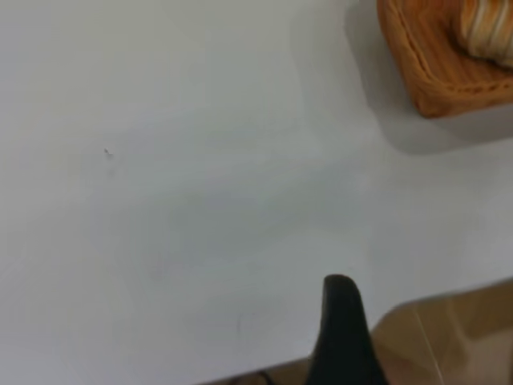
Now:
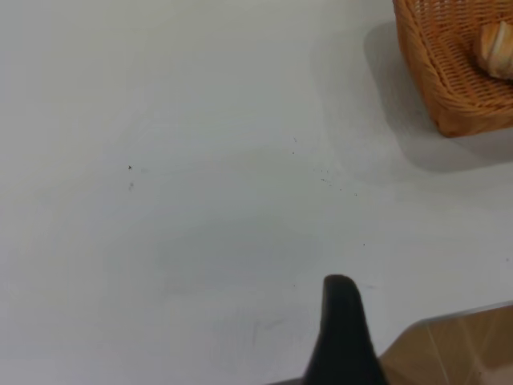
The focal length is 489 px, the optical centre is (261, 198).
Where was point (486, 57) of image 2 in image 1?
[465, 35]
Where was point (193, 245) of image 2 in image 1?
[176, 233]
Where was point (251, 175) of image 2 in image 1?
[232, 161]
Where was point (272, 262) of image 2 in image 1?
[255, 249]
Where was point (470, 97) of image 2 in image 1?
[450, 81]
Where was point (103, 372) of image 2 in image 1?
[90, 362]
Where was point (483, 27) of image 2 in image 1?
[463, 3]
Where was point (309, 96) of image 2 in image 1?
[290, 79]
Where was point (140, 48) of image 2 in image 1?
[115, 30]
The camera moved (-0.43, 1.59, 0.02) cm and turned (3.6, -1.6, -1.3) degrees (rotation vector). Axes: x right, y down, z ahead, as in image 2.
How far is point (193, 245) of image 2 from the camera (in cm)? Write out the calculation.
In image 1: (176, 233)
Lens distortion: small
Without the rotation = (176, 233) rotated by (-3.6, 1.6, 1.3) degrees = (188, 262)
Shift in y = 262 - 245 = 17 px
Pixels from centre = 262 - 198 = 64 px
Depth = (focal length * move down - pixels from centre * move ahead) / shift = (489 * 1.59 - 64 * 0.02) / 17 = (777.51 - 1.28) / 17 = 776.23 / 17 = 45.7 cm
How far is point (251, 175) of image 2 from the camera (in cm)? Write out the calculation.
In image 1: (232, 161)
Lens distortion: small
Without the rotation = (232, 161) rotated by (-3.6, 1.6, 1.3) degrees = (246, 191)
Shift in y = 191 - 175 = 16 px
Pixels from centre = 191 - 198 = -7 px
Depth = (focal length * move down - pixels from centre * move ahead) / shift = (489 * 1.59 - (-7) * 0.02) / 16 = (777.51 - (-0.14)) / 16 = 777.65 / 16 = 48.6 cm
